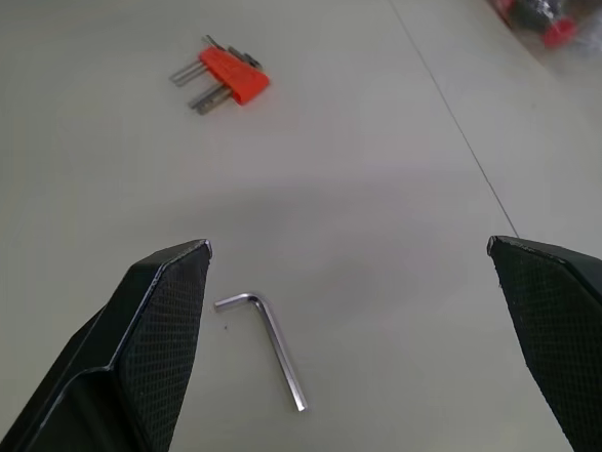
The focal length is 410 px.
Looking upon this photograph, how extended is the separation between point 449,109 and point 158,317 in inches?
14.49

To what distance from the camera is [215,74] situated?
29.8 cm

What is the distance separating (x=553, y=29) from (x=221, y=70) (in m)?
0.377

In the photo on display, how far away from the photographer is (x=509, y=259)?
0.308 feet

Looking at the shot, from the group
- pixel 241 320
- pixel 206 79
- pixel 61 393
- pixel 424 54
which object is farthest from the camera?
pixel 424 54

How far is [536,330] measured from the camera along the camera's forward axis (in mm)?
83

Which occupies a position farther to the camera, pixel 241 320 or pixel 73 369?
pixel 241 320

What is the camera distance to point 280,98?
12.27 inches

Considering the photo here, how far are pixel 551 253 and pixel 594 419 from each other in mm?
29

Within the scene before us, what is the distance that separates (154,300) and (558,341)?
0.241 feet

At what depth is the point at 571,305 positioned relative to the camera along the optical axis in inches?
2.80

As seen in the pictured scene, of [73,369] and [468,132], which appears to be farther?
[468,132]

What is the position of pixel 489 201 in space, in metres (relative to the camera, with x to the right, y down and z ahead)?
(0.154, -0.020, 0.335)

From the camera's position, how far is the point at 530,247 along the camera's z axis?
3.37 inches

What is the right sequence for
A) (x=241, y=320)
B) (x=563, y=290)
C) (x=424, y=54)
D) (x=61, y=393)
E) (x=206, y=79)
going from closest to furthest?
1. (x=61, y=393)
2. (x=563, y=290)
3. (x=241, y=320)
4. (x=206, y=79)
5. (x=424, y=54)

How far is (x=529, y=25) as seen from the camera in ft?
1.431

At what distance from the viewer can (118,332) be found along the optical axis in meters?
0.061

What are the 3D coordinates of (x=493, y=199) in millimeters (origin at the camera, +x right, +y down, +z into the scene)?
(159, -22, 337)

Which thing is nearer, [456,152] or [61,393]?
[61,393]

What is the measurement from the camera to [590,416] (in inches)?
2.63

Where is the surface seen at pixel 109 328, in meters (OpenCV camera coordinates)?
(-0.030, 0.016, 0.061)

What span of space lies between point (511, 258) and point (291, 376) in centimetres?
14.9

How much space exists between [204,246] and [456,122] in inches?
13.12
